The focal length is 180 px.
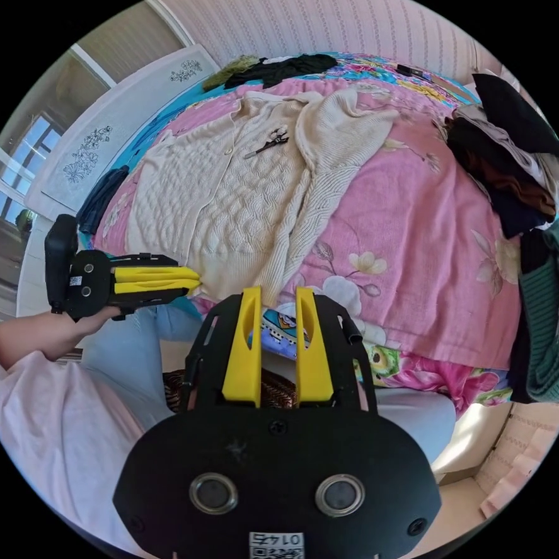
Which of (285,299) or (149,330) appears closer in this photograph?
(285,299)

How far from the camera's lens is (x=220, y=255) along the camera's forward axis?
22.9cm

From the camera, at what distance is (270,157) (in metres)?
0.260

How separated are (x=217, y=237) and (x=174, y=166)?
0.296 metres

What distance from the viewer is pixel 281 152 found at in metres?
0.256

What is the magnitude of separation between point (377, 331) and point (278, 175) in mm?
247

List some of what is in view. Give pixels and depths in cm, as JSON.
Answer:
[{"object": "pink floral blanket", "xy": [428, 245], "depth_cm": 16.4}]

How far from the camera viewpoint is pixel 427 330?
153 millimetres

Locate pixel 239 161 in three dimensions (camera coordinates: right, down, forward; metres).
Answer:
(-0.073, -0.217, 0.282)

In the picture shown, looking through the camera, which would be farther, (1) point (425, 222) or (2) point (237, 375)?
(1) point (425, 222)

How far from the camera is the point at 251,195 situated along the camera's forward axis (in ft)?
0.790

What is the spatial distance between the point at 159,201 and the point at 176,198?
5.9 cm

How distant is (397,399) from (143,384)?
0.407m

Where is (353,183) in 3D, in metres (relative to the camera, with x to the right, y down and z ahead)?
(0.101, -0.132, 0.213)

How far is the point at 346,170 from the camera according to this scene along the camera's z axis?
0.631 feet

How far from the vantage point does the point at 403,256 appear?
0.575ft

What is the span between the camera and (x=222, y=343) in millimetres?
76

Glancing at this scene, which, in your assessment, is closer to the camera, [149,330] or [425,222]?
[425,222]
